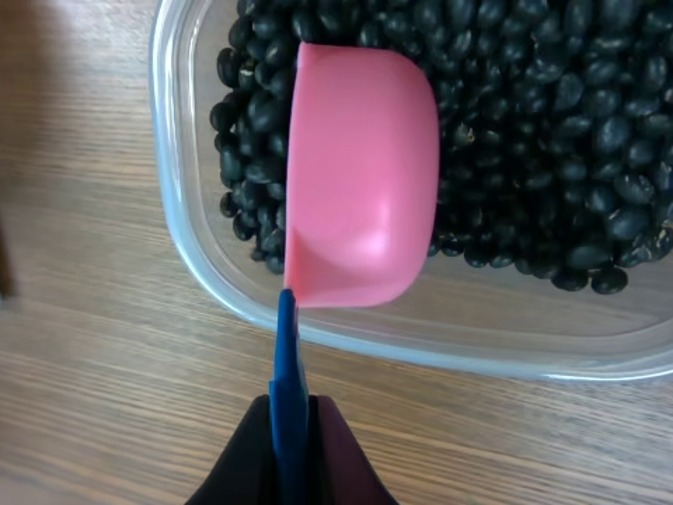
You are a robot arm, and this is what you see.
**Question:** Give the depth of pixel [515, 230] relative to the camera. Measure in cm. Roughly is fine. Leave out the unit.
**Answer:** 15

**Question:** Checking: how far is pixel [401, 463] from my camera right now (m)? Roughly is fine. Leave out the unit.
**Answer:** 0.25

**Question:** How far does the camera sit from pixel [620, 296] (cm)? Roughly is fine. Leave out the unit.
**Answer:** 19

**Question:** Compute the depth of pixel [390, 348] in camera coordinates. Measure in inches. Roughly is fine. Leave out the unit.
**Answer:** 5

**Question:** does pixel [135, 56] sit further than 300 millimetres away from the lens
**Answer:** No

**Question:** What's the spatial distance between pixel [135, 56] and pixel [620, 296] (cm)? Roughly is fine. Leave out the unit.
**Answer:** 23

